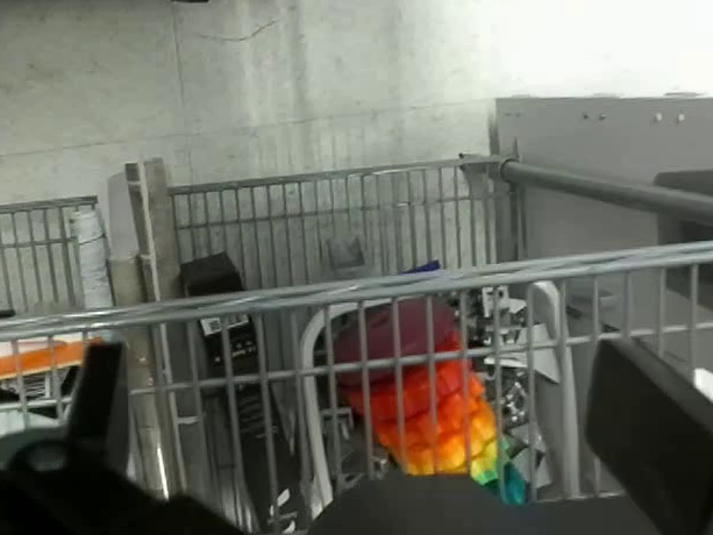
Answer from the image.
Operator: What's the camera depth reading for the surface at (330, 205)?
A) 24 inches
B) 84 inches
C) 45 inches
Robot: C) 45 inches
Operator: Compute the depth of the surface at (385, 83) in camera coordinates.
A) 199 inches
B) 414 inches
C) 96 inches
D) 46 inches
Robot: D) 46 inches
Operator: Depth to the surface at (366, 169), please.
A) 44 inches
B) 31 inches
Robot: A) 44 inches
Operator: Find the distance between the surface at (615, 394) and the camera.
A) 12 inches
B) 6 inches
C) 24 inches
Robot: B) 6 inches
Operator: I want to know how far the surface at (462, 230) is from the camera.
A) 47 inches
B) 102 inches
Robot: A) 47 inches
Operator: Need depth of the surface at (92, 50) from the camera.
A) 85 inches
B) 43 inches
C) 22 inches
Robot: B) 43 inches
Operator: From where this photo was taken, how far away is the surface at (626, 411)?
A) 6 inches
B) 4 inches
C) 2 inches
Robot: A) 6 inches
